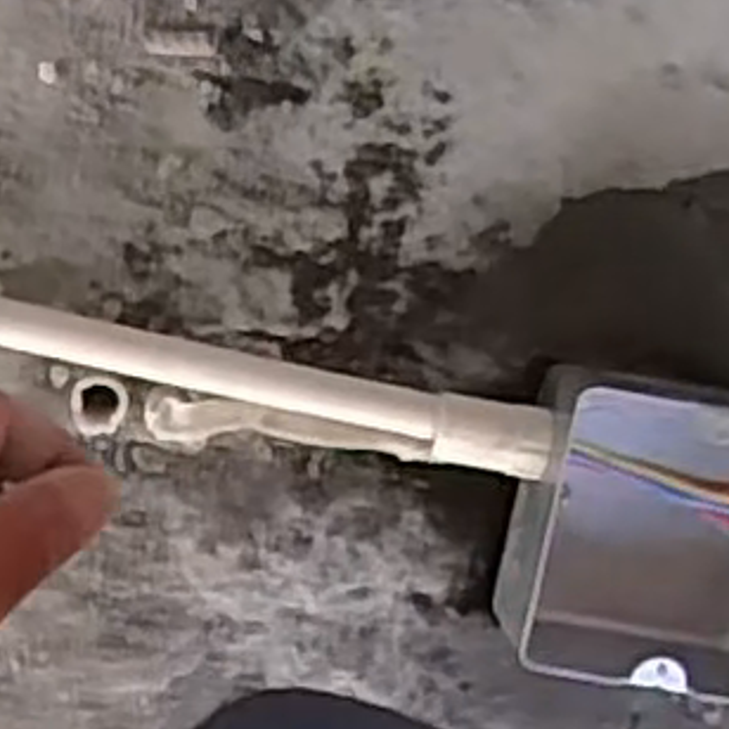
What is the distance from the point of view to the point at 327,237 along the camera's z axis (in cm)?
53.8

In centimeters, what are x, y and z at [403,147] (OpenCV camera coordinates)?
(1.4, -7.9, 54.2)

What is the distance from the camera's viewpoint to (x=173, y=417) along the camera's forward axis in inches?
20.77

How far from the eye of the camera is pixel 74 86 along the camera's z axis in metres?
0.517

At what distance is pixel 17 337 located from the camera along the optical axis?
511 mm

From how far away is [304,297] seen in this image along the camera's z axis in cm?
53.9

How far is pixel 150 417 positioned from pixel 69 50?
13.2 centimetres

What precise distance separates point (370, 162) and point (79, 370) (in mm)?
129

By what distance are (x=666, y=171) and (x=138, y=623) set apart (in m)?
0.254

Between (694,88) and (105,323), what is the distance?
235 millimetres

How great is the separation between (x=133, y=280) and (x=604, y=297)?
0.175m

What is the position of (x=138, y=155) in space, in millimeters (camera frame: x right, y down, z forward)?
(-80, -74, 523)

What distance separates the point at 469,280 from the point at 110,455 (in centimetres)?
14.7

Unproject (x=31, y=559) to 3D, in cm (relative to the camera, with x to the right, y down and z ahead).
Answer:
(-8.0, 4.7, 35.7)

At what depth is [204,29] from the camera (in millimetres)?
523

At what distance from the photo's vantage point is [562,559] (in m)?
0.571

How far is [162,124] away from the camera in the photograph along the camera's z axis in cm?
52.4

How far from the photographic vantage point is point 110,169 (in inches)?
20.57
